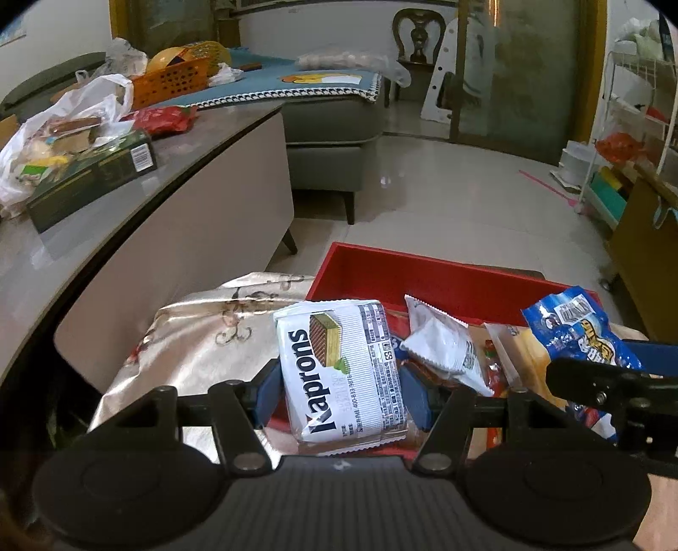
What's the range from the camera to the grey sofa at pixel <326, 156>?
Depth: 736 millimetres.

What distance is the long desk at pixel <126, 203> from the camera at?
Maybe 270 millimetres.

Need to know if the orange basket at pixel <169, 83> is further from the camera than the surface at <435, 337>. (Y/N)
Y

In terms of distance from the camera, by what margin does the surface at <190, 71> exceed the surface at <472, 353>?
The surface at <190, 71> is 512 millimetres farther back.

